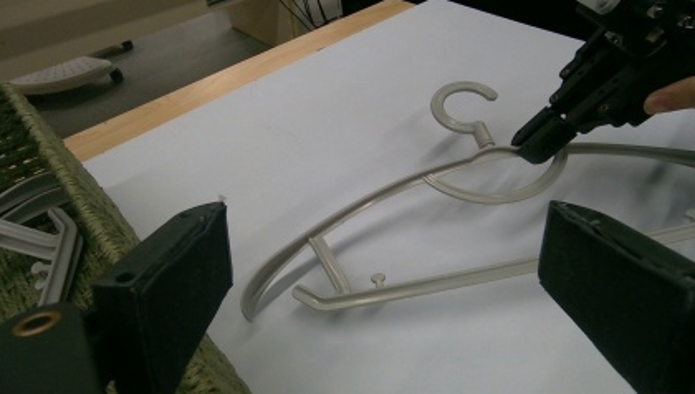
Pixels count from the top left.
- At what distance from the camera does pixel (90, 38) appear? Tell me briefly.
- It's 1168 mm away.
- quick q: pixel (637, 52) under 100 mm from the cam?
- No.
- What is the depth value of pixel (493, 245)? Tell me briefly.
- Estimated at 288 mm.
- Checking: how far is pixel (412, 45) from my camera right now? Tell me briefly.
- Approximately 525 mm.
